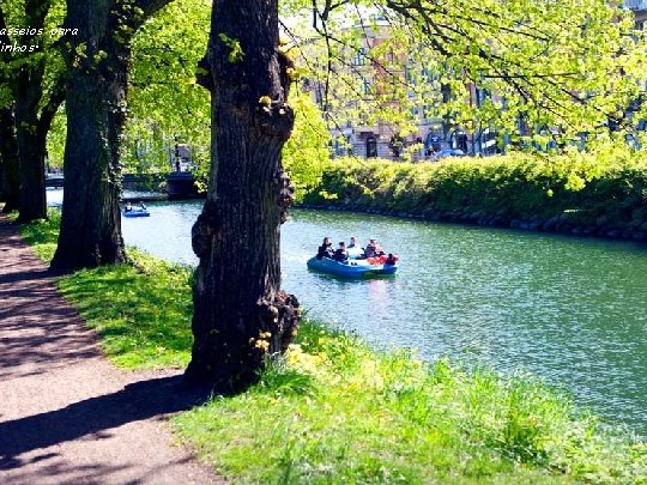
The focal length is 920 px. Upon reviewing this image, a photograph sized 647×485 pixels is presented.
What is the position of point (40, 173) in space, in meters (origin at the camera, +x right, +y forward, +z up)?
(-8.77, 28.90, 2.15)

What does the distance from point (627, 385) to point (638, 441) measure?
4705mm

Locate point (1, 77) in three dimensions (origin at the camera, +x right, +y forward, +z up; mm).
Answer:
(-9009, 26189, 4636)

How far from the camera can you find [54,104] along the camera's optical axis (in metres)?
26.7

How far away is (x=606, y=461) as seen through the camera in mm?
8266

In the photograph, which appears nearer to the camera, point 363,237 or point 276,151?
point 276,151

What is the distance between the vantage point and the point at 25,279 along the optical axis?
1798cm

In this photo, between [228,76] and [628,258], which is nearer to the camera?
[228,76]

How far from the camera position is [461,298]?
2350 cm

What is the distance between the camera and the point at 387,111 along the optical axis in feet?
44.3

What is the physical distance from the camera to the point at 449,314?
2132 centimetres

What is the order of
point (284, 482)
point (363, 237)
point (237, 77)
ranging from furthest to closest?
point (363, 237) → point (237, 77) → point (284, 482)

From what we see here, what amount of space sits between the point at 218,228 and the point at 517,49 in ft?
16.6

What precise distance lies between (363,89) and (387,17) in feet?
4.44

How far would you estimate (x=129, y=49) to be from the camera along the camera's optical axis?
58.9 ft

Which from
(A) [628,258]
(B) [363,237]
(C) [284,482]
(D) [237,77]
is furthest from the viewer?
(B) [363,237]

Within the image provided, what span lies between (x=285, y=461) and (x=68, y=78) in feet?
42.8

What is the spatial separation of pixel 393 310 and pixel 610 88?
1136cm

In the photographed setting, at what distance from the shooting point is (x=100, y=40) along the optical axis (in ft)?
56.7

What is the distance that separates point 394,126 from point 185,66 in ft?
29.6

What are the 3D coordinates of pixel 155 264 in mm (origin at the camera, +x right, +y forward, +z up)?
(-3958, 21829, -508)

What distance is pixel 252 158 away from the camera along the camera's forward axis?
926 centimetres

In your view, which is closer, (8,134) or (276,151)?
(276,151)
